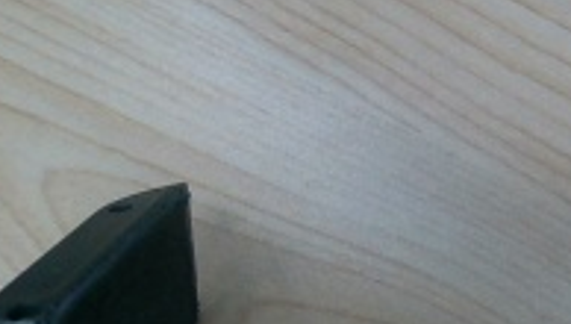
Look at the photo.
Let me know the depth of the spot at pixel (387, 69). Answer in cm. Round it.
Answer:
Estimated at 12 cm.
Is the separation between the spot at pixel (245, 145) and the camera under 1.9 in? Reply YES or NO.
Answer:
NO
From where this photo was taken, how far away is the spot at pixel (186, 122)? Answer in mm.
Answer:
That's 124 mm.
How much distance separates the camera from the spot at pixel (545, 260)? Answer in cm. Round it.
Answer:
Depth: 10 cm.
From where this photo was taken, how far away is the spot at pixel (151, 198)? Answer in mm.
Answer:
It's roughly 87 mm from the lens.
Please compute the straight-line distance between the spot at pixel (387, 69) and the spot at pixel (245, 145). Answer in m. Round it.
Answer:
Somewhere around 0.03 m.
